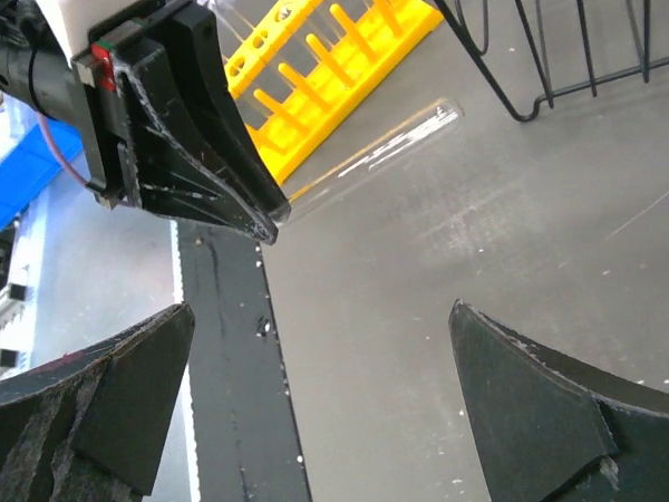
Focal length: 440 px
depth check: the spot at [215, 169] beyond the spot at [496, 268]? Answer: no
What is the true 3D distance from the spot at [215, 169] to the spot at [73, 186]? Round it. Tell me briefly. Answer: roughly 69 centimeters
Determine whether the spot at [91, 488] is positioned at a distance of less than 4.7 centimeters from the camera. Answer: no
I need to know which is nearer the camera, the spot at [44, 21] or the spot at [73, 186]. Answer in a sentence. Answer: The spot at [44, 21] is closer to the camera.
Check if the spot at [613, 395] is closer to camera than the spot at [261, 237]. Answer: yes
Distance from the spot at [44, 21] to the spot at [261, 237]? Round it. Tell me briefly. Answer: ~15 centimeters
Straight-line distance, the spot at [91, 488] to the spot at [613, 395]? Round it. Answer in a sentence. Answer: That's roughly 10 centimeters.
